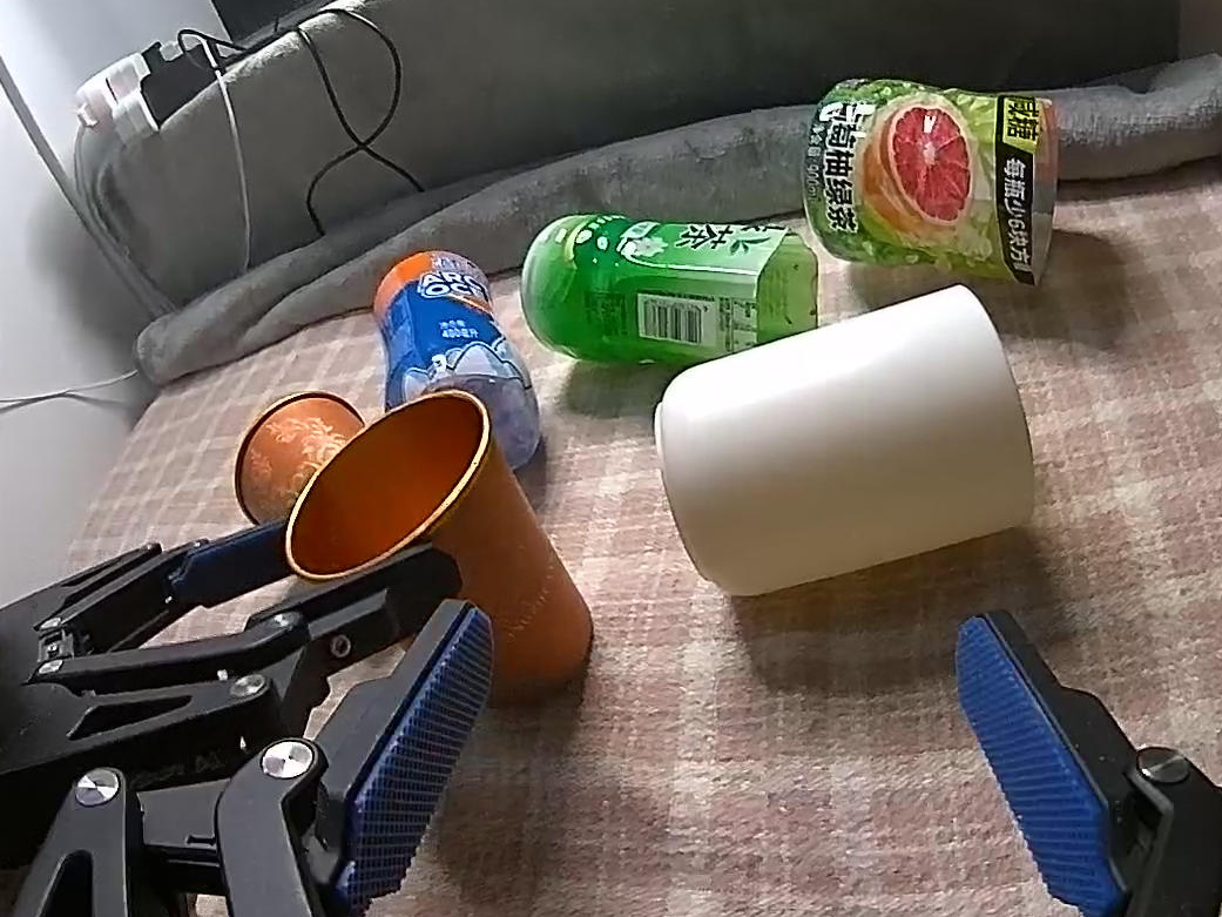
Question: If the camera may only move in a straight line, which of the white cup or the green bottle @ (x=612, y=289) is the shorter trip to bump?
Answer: the white cup

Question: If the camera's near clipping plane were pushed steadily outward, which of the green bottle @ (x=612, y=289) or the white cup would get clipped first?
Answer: the white cup

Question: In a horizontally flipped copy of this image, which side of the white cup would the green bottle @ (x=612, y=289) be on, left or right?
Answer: right

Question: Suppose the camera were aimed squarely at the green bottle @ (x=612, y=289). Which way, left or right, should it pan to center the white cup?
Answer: right

